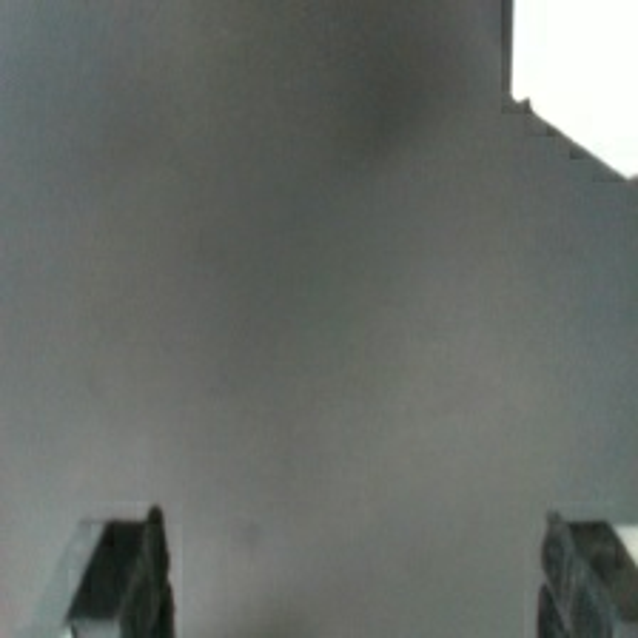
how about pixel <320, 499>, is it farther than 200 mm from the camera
No

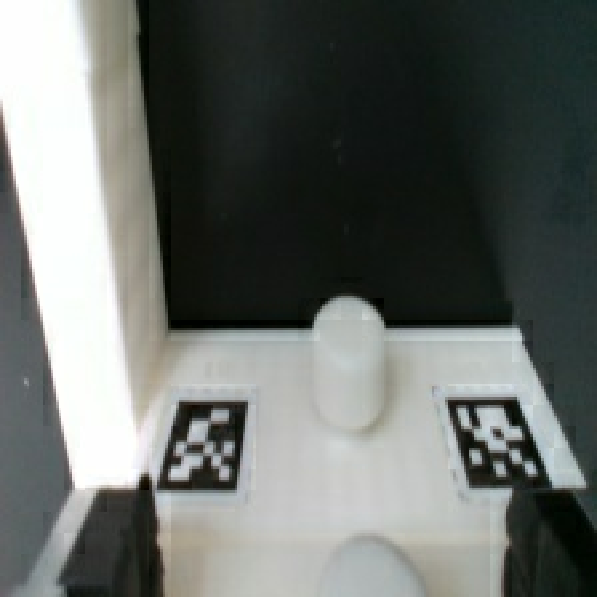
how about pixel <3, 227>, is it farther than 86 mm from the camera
Yes

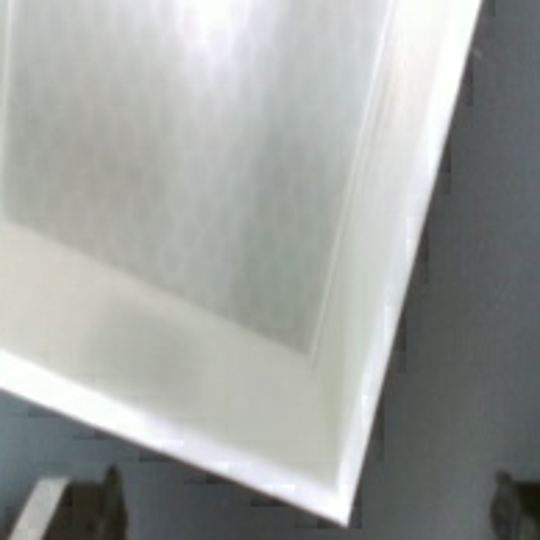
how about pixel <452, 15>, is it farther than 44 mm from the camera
Yes

